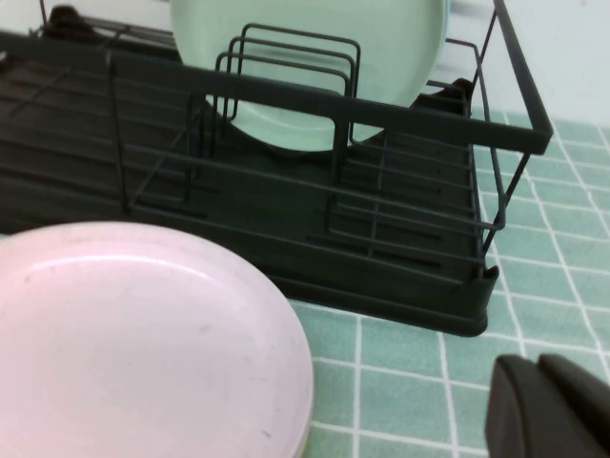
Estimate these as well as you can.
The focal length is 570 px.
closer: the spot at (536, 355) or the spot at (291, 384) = The spot at (291, 384)
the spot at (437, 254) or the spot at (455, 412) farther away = The spot at (437, 254)
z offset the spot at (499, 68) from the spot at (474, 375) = 23.4 cm
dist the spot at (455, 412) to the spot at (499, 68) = 37.2 cm
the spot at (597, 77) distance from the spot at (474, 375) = 36.9 cm
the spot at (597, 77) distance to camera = 54.3 cm
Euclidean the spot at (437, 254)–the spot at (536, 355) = 8.2 cm
